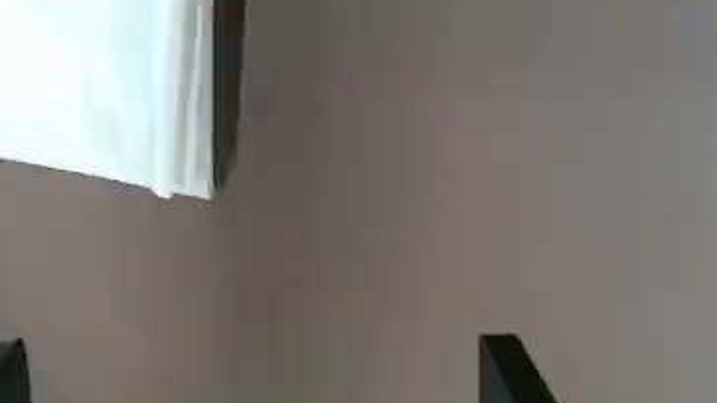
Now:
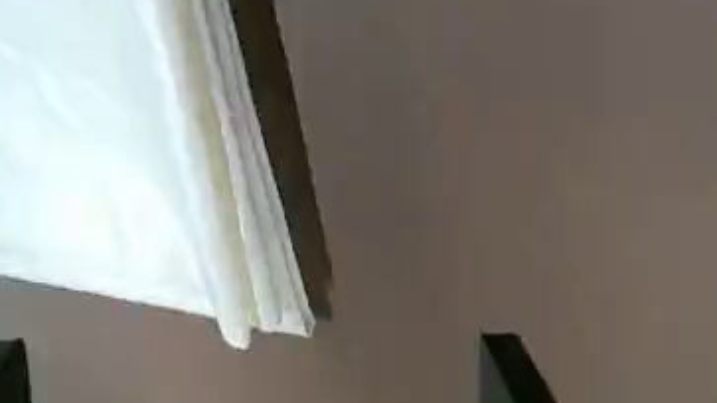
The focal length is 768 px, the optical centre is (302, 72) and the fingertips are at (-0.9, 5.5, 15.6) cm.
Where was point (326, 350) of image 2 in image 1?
[216, 209]
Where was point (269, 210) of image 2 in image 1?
[206, 102]
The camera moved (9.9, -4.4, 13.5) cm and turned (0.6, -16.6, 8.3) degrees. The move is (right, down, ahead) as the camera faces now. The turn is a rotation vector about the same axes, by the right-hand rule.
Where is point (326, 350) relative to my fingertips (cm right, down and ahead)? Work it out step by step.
Same point in image 1: (216, 209)
Lens distortion: small
Corrected for the turn = (216, 209) rotated by (-0.6, 16.6, -8.3) degrees = (461, 214)
Parallax in y = 214 - 350 = -136 px
Pixels from centre = 214 - 72 = 142 px
Depth = (focal length * move down - pixels from centre * move ahead) / parallax = (768 * (-4.4) - 142 * 13.5) / (-136) = (-3379.2 - 1917) / (-136) = -5296.2 / (-136) = 38.9 cm
Right of the camera = (x - centre x) * depth / focal length = (326 - 302) * 38.9 / 768 = 1.2 cm
Down from the camera = (y - centre y) * depth / focal length = (350 - 72) * 38.9 / 768 = 14.1 cm
From the fingertips = (right, down, depth) - fingertips = (1.2, 14.1, 38.9) - (-0.9, 5.5, 15.6) = (2.1, 8.6, 23.3) cm
Would the fingertips close on that exact spot? no
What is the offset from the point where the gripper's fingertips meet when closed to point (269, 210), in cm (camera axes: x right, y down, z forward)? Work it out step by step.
Same point in image 1: (206, 102)
Lens distortion: small
Corrected for the turn = (206, 102) rotated by (-0.6, 16.6, -8.3) degrees = (435, 108)
Parallax in x = 435 - 269 = 166 px
Pixels from centre = 435 - 302 = 133 px
Depth = (focal length * move right - pixels from centre * move ahead) / parallax = (768 * 9.9 - 133 * 13.5) / 166 = (7603.2 - 1795.5) / 166 = 5807.7 / 166 = 35.0 cm
Right of the camera = (x - centre x) * depth / focal length = (269 - 302) * 35.0 / 768 = -1.5 cm
Down from the camera = (y - centre y) * depth / focal length = (210 - 72) * 35.0 / 768 = 6.3 cm
From the fingertips = (right, down, depth) - fingertips = (-1.5, 6.3, 35.0) - (-0.9, 5.5, 15.6) = (-0.6, 0.8, 19.4) cm
Would the fingertips close on that exact spot? no
